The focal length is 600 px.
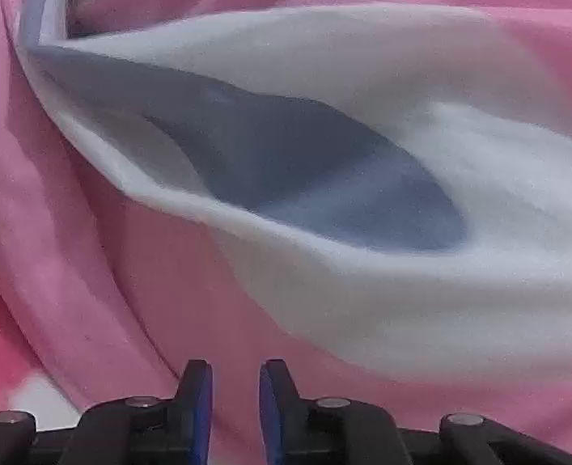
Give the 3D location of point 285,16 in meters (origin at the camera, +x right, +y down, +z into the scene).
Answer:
(0.001, -0.081, 0.216)

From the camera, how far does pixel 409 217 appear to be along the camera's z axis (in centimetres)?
20.8

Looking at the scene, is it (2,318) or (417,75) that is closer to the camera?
(417,75)

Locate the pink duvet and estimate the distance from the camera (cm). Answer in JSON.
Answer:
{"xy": [463, 18], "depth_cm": 20.5}

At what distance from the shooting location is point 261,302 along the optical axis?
0.721 ft

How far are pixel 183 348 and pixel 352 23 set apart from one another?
148 mm

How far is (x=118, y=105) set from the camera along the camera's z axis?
10.06 inches

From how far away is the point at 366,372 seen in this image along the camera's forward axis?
0.666 ft

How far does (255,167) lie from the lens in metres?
0.231

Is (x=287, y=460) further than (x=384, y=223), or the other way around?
(x=384, y=223)

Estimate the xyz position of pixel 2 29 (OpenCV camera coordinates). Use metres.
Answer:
(-0.152, -0.112, 0.290)

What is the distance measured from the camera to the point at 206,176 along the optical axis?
23.8cm

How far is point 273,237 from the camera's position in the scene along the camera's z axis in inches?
8.26

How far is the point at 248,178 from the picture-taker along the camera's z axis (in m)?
0.231

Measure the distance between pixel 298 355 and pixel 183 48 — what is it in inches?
5.01

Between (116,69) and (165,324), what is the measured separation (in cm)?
11.3

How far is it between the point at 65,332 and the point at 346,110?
163mm

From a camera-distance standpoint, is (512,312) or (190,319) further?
(190,319)
